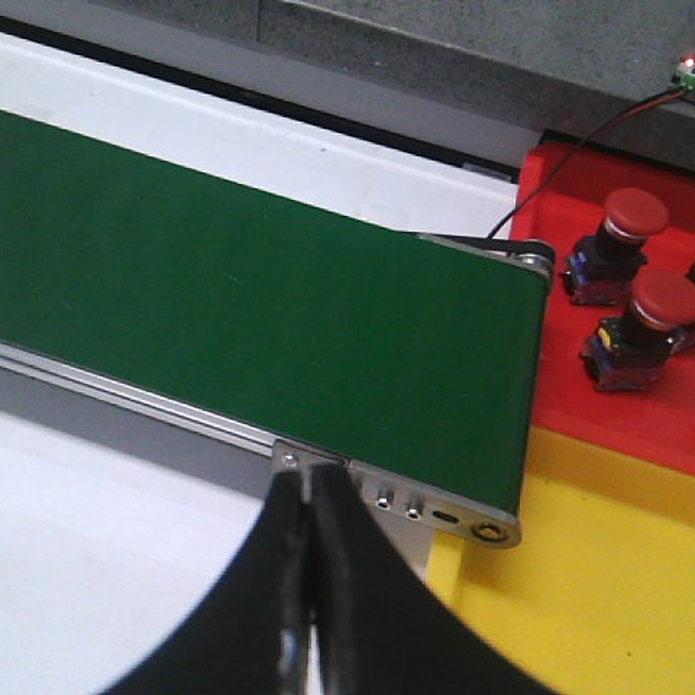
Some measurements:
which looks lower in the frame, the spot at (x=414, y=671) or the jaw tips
the spot at (x=414, y=671)
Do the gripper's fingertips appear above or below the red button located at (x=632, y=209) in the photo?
below
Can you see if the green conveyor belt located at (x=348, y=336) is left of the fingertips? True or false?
false
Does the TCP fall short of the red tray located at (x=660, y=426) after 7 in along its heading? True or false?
true
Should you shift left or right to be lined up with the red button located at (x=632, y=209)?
right
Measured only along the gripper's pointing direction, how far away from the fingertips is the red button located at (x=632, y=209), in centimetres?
33 cm
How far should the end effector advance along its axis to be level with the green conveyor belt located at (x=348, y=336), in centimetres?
23 cm
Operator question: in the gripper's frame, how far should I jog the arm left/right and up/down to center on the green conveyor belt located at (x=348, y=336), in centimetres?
2 cm right, 6 cm down
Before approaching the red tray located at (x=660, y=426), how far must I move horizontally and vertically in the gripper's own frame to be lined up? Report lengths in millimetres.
206 mm right, 131 mm down
